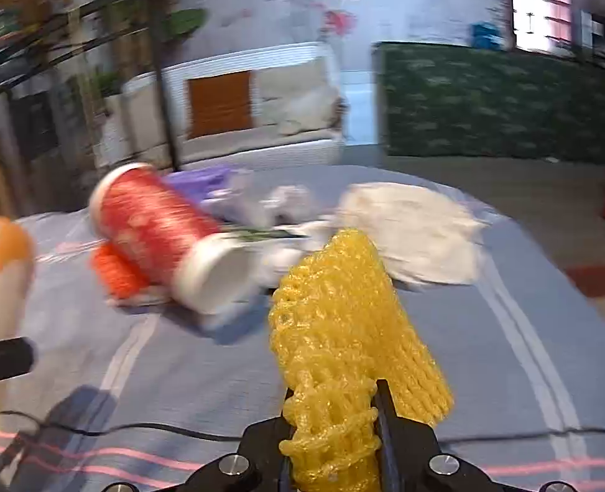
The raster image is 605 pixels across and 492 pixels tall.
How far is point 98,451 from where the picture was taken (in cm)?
21.0

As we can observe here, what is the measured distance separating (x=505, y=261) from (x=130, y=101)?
198.6 cm

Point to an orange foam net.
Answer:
(118, 273)

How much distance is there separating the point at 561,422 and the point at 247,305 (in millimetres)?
268

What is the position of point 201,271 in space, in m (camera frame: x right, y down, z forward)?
(-0.078, 0.018, 0.288)

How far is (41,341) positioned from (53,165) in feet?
5.049

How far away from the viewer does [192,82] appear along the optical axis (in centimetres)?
184.7

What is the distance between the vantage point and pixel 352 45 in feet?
7.794

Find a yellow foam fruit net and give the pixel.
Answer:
(351, 345)

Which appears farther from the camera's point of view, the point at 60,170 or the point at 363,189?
the point at 60,170

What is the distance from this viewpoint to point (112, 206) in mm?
339

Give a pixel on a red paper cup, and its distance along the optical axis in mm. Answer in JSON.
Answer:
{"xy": [165, 233], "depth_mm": 311}

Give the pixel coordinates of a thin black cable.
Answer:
(189, 431)

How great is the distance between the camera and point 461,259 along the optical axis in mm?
346

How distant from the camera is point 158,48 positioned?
2.920ft

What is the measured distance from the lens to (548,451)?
0.536 ft

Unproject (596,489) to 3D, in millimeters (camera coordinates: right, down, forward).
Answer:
(171, 137, 139)

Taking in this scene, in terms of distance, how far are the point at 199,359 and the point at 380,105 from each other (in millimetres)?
2302

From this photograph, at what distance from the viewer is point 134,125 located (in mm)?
1797

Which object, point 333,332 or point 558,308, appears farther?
point 558,308

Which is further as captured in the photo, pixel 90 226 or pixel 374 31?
pixel 374 31
